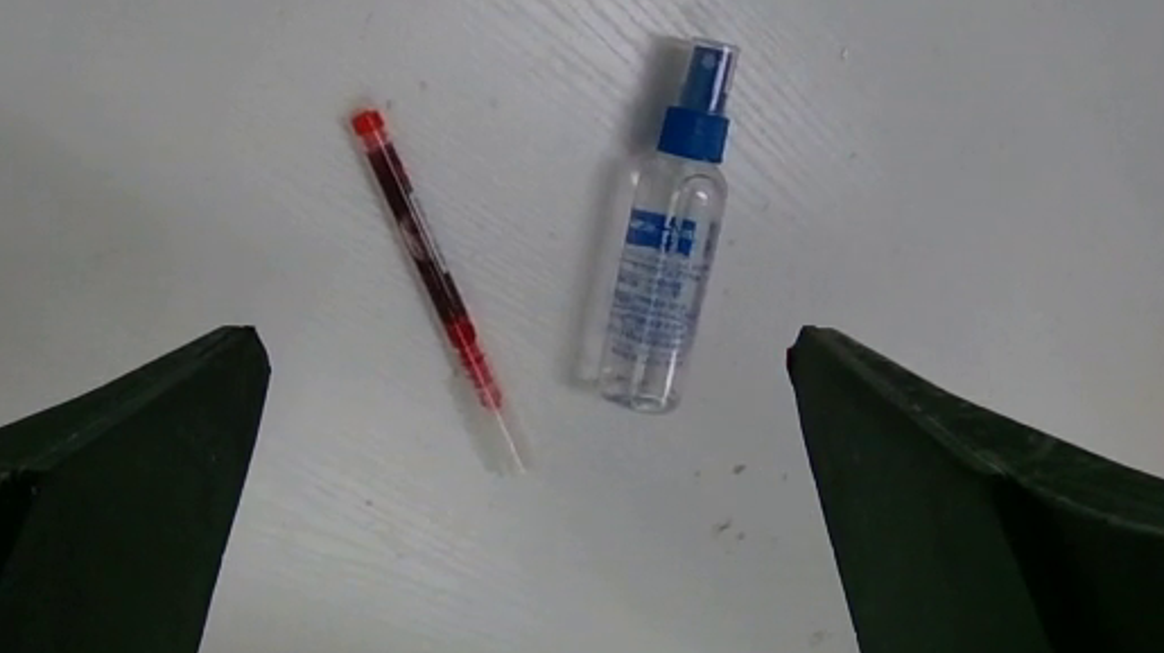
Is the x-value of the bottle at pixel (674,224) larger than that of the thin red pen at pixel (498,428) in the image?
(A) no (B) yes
B
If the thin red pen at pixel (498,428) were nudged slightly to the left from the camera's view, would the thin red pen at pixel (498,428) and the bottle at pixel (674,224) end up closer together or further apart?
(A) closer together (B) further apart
B
